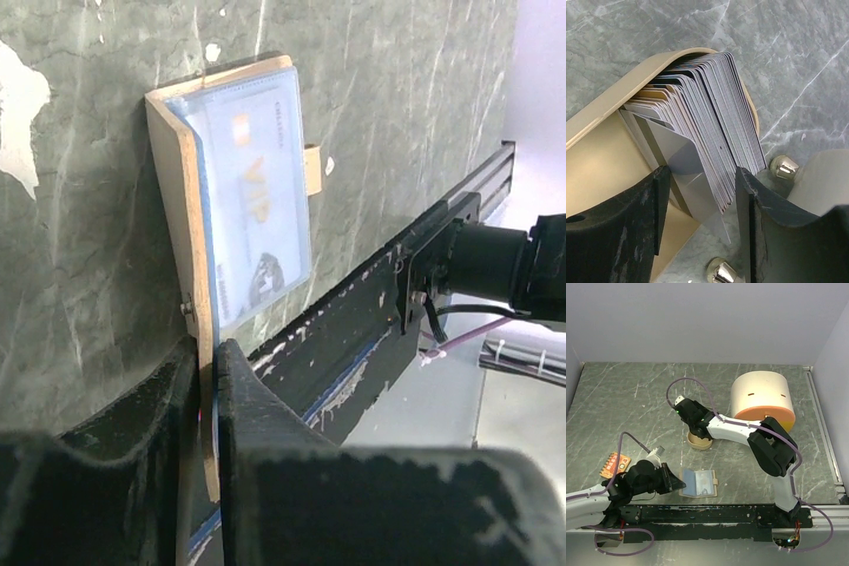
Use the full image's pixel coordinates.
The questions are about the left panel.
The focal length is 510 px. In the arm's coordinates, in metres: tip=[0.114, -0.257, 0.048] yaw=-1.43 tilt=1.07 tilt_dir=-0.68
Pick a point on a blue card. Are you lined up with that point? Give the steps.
Blue card: pixel (251, 200)
Spot straight below the gripper: (114, 318)
Gap right in the picture ≈ 0.063 m
Gap up in the picture ≈ 0.037 m
Picture right, in the arm's axes = (cos(yaw), sin(yaw)) = (cos(-1.43), sin(-1.43)) = (0.140, -0.990)
Picture up, in the arm's axes = (-sin(yaw), cos(yaw)) = (0.990, 0.140)
Move = gap right × picture right + gap up × picture up = 0.063 × (0.140, -0.990) + 0.037 × (0.990, 0.140) = (0.045, -0.057) m
Target = tip + move = (0.114, -0.257) + (0.045, -0.057) = (0.159, -0.314) m
Length of the move = √(0.045² + (-0.057)²) = 0.073 m
Lined up (within 0.02 m)? 0.073 ≥ 0.02, so no
